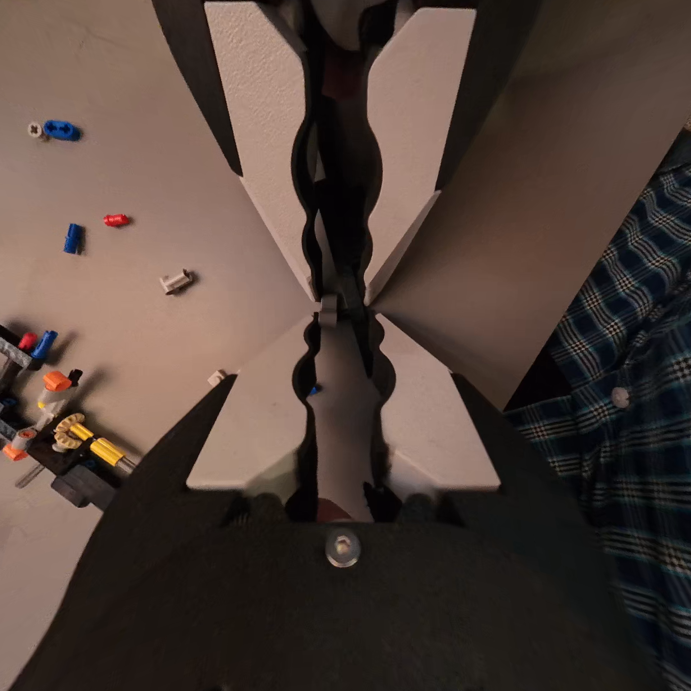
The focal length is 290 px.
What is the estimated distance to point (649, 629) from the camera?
0.366ft

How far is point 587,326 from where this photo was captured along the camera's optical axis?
0.176 meters

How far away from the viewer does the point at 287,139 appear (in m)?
0.092

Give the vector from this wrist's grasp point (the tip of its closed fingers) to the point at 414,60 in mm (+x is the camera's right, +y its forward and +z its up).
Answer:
(18, -76, 59)

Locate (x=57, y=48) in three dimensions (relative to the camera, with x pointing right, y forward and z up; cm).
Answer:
(-15.1, 15.1, 15.5)

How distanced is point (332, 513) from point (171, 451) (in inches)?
4.68

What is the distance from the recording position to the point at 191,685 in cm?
3.6

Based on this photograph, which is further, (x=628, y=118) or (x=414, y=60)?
(x=628, y=118)

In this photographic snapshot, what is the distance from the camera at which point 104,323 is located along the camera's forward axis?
0.529 feet

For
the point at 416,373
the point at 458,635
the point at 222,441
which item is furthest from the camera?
the point at 416,373

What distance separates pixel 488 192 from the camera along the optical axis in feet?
0.483

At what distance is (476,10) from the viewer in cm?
6.8

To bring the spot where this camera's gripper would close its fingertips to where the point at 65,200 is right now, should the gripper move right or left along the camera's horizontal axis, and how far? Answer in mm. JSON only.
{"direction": "left", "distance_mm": 152}

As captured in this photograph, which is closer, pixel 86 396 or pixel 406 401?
pixel 406 401

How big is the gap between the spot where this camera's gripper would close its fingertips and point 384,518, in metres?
0.114

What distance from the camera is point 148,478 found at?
63 mm

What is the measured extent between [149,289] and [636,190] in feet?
0.840

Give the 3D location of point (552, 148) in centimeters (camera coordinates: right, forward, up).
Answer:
(10.3, 14.4, 9.8)

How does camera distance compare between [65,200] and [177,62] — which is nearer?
[177,62]

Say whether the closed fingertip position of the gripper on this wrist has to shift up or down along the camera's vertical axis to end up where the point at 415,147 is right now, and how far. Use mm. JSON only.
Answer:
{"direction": "up", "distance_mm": 46}

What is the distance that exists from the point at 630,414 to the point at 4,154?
343 millimetres

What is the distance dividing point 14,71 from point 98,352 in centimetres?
15.3

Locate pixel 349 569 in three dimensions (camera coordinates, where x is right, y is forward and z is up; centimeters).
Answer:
(0.1, 4.7, -3.6)

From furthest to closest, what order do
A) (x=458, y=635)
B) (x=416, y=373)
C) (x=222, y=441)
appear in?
(x=416, y=373) > (x=222, y=441) > (x=458, y=635)

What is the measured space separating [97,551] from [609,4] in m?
0.276

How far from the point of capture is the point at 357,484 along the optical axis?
0.528ft

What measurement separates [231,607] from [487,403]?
0.073 meters
